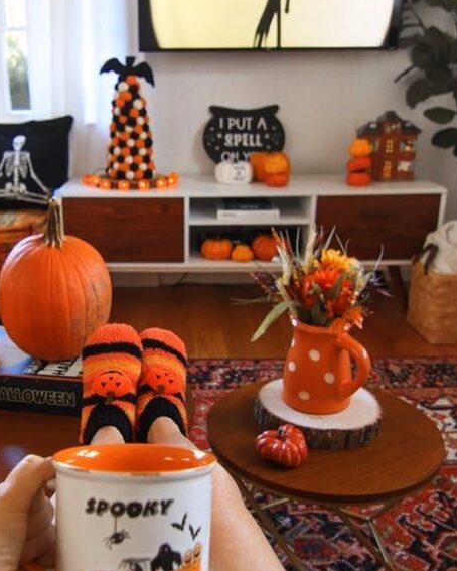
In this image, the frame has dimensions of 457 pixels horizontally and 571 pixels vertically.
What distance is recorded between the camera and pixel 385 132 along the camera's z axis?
2451mm

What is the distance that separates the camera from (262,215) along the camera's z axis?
7.67 feet

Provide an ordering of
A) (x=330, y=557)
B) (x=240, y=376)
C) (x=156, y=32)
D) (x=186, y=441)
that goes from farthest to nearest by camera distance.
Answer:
(x=156, y=32)
(x=240, y=376)
(x=330, y=557)
(x=186, y=441)

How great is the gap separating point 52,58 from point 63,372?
188 cm

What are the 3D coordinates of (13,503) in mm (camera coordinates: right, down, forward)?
(-203, 204, 526)

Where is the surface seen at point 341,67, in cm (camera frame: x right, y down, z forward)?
(51, -100, 258)

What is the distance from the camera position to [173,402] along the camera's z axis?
852mm

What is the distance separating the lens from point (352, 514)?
133 centimetres

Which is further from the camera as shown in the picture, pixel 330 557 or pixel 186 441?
pixel 330 557

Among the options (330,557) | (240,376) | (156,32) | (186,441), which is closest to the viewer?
(186,441)

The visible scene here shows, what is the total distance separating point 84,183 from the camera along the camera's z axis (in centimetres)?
237

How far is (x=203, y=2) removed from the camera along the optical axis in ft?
7.59

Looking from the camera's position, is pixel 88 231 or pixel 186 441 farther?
pixel 88 231

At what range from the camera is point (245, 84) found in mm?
2576

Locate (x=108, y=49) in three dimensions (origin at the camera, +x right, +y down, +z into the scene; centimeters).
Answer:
(-53, -104, 238)

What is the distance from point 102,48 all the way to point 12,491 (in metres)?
2.25

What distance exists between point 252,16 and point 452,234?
1.21 m

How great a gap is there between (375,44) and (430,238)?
0.87 metres

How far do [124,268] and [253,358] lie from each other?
668 mm

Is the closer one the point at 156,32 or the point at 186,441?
the point at 186,441

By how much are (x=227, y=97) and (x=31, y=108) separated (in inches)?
36.6

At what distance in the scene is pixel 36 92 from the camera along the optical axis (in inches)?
95.8

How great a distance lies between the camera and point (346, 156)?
2718 millimetres
